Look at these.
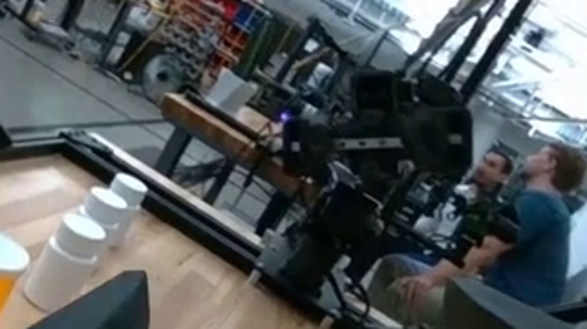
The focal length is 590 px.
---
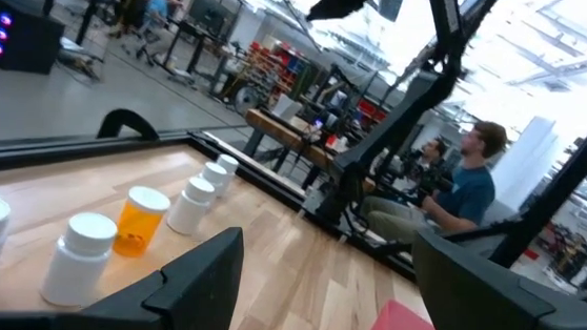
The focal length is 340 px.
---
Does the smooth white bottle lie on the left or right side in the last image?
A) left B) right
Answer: A
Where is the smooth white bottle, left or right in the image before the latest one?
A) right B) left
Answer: B
